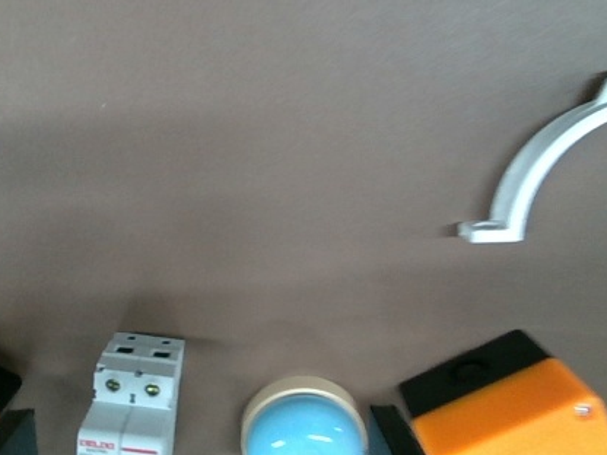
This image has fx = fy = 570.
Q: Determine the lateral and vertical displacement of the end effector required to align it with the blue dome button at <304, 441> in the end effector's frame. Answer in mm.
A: right 42 mm, then down 58 mm
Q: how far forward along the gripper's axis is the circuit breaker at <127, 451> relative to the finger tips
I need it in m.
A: 0.064 m
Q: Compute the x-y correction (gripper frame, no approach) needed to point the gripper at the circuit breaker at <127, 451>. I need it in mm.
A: left 35 mm, then down 47 mm
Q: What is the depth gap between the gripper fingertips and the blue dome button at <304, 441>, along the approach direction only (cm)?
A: 9.2 cm
